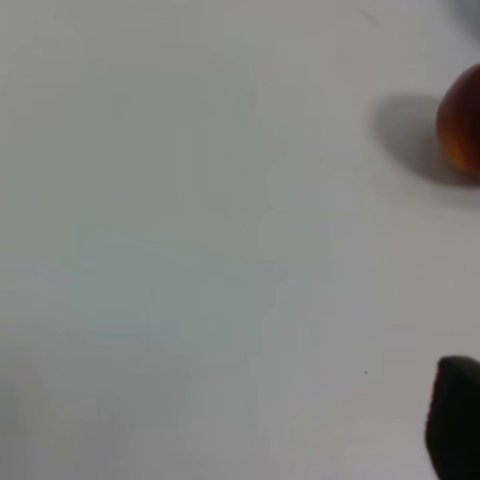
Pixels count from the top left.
<question>Measure the sideways offset of the apple at (462,130) from the jaws. Use m.</question>
<answer>right: 0.19 m</answer>
<question>Along the approach direction, how far must the gripper still advance to reach the apple at (462,130) in m?</question>
<answer>~0.29 m</answer>
